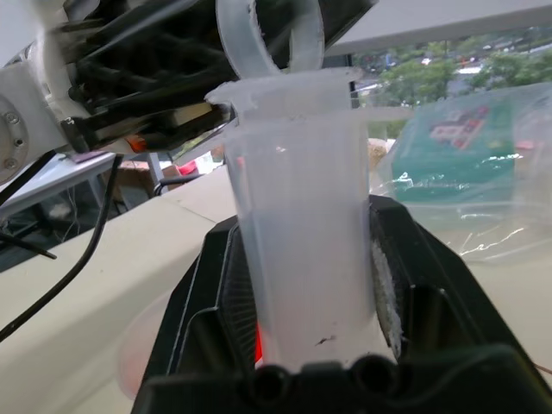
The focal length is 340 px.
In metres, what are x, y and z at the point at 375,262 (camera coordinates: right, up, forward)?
(0.024, -0.013, 0.078)

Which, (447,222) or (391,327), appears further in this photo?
(447,222)

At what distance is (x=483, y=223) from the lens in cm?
32.8

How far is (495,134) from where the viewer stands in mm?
385

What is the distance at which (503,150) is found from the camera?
369 millimetres

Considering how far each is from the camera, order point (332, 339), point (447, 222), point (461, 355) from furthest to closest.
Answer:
point (447, 222)
point (332, 339)
point (461, 355)

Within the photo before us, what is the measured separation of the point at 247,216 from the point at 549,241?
346 mm

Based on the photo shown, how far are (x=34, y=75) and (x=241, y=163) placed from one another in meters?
0.128

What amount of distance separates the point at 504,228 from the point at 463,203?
45mm

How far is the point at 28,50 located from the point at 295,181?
0.139 metres

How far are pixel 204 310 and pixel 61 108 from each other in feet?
0.419

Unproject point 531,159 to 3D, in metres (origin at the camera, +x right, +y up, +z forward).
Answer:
(0.271, 0.049, 0.351)

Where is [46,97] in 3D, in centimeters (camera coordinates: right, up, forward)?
(-9.7, 4.7, 14.4)

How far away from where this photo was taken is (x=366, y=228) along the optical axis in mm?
78

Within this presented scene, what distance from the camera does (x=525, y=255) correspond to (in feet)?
1.039

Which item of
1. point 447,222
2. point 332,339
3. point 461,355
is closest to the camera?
point 461,355

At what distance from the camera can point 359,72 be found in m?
0.071

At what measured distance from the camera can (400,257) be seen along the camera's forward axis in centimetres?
6.4

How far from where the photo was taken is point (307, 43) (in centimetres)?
7.3

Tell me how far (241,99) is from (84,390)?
11.80 inches

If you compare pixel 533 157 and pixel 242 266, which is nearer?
pixel 242 266

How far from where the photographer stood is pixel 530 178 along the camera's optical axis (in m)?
0.342
